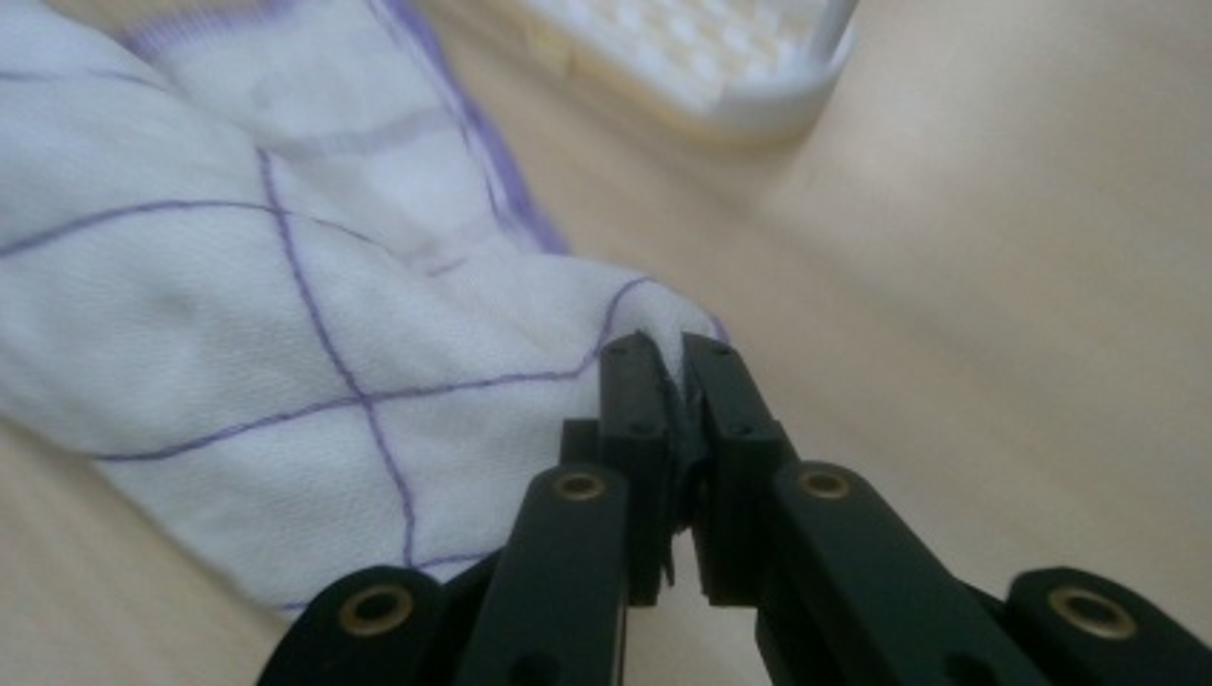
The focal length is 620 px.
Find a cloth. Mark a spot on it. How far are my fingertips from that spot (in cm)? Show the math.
Where the fingertips would meet: pixel (653, 379), depth ≈ 11.2 cm
Cloth: pixel (310, 321), depth ≈ 12.2 cm
Ahead = object depth − fingertip depth = 12.2 − 11.2 = 1.0 cm
Right of the fingertips ≈ -6.7 cm
Down from the fingertips ≈ -1.1 cm
Total distance = √(ahead² + right² + down²) = √(1.0² + (-6.7)² + (-1.1)²) = 6.9 cm
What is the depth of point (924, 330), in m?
0.159
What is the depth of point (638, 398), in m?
0.084
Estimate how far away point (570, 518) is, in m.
0.063
